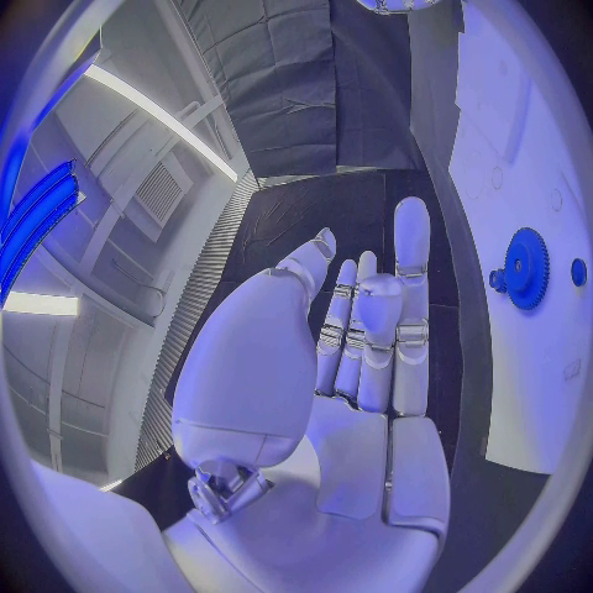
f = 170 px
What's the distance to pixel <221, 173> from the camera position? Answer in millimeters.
~2117 millimeters
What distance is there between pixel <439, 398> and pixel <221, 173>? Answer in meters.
~2.990 meters
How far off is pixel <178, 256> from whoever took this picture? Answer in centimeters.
~166.0 centimeters
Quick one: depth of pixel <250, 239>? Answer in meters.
~1.320 meters
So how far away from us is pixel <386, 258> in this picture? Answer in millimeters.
~782 millimeters
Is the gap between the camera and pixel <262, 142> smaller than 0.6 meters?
no
